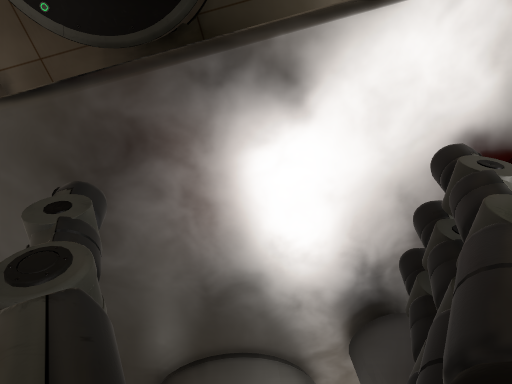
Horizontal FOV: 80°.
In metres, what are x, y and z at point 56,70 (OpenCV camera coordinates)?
(-0.690, -0.420, 1.050)

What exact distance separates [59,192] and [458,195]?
0.169 metres

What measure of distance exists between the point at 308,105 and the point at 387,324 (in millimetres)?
305

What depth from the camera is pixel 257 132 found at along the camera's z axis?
27.6 centimetres

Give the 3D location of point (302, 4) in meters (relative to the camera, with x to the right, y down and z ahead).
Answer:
(0.156, -0.630, 1.020)

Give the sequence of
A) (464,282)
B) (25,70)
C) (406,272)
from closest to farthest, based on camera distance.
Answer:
1. (464,282)
2. (406,272)
3. (25,70)

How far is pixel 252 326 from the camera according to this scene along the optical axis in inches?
15.53

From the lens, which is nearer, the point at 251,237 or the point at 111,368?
the point at 111,368

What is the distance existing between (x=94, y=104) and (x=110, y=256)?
16.1cm

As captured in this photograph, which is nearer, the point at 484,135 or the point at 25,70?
the point at 484,135

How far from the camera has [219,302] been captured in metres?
0.370

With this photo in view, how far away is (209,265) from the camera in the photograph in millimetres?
342

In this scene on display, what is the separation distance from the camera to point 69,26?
77.3 cm

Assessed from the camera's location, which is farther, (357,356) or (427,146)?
(357,356)

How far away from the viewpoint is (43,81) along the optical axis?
1.062 m

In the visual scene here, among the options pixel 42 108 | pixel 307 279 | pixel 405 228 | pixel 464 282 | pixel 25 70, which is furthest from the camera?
pixel 25 70

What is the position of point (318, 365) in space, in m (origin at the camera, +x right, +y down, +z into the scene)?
(0.092, 0.254, 0.445)

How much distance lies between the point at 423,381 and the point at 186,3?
901 mm

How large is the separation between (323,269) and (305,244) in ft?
0.149

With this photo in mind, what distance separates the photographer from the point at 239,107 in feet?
0.868

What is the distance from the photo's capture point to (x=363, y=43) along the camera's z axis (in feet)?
0.817

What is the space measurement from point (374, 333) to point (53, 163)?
0.414m

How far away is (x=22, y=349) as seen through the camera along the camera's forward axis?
68mm
